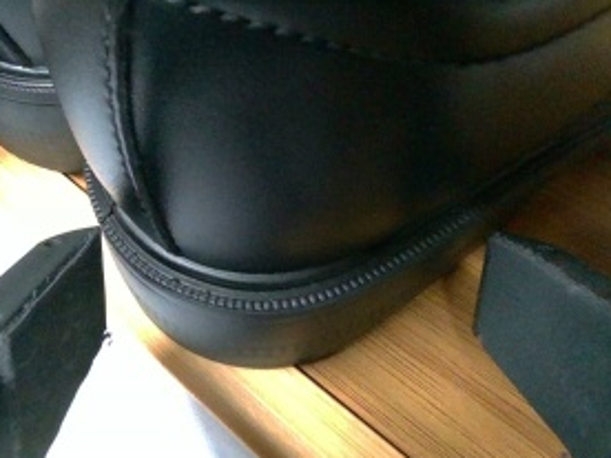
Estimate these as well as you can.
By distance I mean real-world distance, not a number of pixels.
Q1. Checking: how far is pixel column 519, row 319 from pixel column 109, row 288? A rough figure will do. Use a full sentence.
A1. Pixel column 519, row 319 and pixel column 109, row 288 are 94 mm apart.

Q2. Pixel column 483, row 213 — depth? A rough figure will do. Use a full sentence.
A2. Looking through the camera, pixel column 483, row 213 is about 90 mm away.

Q3. Depth reading at pixel column 109, row 288? A rough figure will do. Use a full sentence.
A3. In camera coordinates, pixel column 109, row 288 has a depth of 121 mm.

Q4. What depth would a depth sensor at the camera report for pixel column 100, row 266? A rough figure will do. Use a full sentence.
A4. Pixel column 100, row 266 sits 85 mm from the camera.

Q5. Distance of pixel column 426, row 366 from the lens? A rough figure will do. Use a full sentence.
A5. From the viewpoint of this photo, pixel column 426, row 366 is 119 mm away.

Q6. what is distance of pixel column 519, row 319 to the camera
A rough figure will do. Use a full sentence.
A6. Pixel column 519, row 319 lies at roughly 87 mm from the camera.

Q7. What is the depth value of pixel column 213, row 315? A rough figure will do. Use a full sentence.
A7. From the lens, pixel column 213, row 315 is about 94 mm away.

Q8. From this vantage point, how far off is pixel column 127, row 341? A rough figure will do. Use a full sentence.
A8. From the look of it, pixel column 127, row 341 is 121 mm from the camera.

